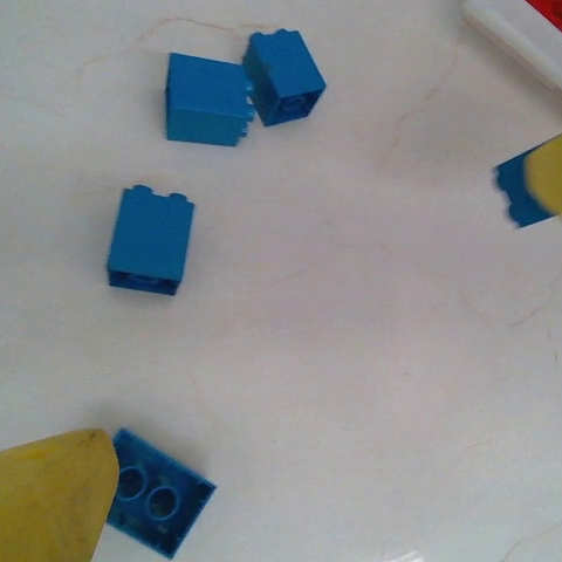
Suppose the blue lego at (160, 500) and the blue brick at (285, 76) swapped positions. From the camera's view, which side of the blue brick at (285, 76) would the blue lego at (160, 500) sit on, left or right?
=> right
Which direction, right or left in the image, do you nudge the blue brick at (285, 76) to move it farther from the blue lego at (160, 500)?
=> right
